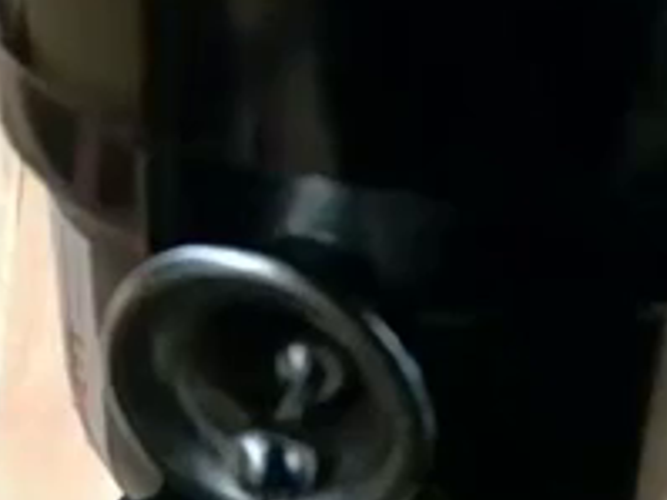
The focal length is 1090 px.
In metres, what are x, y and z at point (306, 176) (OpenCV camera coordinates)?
(-0.002, -0.004, 0.054)

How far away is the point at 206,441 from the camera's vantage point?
0.062 m

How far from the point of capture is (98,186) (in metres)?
0.059

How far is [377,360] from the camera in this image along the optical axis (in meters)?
0.056

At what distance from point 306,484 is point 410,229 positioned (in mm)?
16

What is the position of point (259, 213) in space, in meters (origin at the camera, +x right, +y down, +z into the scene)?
(-0.004, -0.002, 0.056)

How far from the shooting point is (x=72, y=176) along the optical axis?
60mm

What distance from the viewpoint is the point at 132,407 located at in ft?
0.206

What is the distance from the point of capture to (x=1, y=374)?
0.977 ft

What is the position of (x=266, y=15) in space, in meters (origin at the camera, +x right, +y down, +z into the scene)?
(-0.003, -0.011, 0.049)

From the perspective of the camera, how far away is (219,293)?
5.7 cm

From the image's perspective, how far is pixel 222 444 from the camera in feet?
0.201

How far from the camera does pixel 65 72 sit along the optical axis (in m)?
0.056
